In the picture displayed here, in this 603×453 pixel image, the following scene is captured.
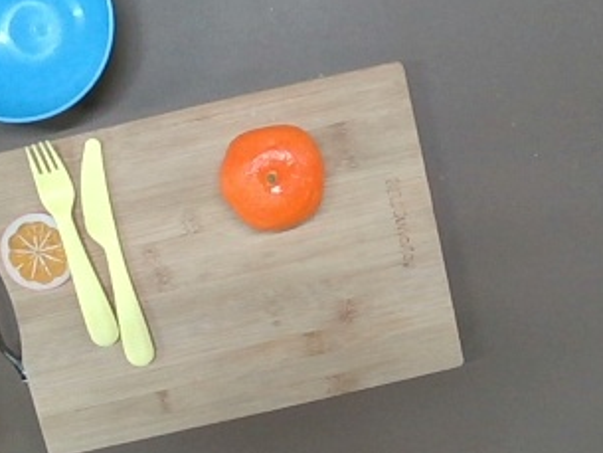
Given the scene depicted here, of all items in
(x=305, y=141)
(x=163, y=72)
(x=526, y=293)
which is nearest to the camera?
(x=305, y=141)

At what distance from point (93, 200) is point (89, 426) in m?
0.174

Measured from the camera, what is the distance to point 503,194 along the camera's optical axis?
0.592 meters

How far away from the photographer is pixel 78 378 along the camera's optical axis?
583 mm

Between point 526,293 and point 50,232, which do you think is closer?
point 50,232

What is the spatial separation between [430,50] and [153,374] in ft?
1.058

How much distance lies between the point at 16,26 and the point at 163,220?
6.93 inches

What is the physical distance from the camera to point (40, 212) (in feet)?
1.841

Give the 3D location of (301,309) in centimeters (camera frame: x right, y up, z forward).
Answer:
(-0.1, -6.2, 58.6)

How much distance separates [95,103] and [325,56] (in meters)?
0.175

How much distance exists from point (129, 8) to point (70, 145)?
0.110 m

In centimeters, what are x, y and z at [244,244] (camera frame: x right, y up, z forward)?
(-4.3, -1.3, 57.6)

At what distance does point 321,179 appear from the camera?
1.751 ft

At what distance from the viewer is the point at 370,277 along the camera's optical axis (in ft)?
1.919

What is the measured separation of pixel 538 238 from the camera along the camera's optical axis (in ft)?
1.962

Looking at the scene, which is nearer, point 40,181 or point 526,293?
point 40,181

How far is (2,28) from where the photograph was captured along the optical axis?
541 millimetres

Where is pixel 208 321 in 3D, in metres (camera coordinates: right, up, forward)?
(-0.071, -0.071, 0.583)

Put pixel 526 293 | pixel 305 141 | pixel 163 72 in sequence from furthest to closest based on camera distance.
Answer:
pixel 526 293
pixel 163 72
pixel 305 141

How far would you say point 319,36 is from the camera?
0.568 meters

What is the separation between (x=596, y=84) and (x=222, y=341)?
0.345 metres

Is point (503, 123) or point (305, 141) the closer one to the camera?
point (305, 141)

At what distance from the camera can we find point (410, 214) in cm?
57.9
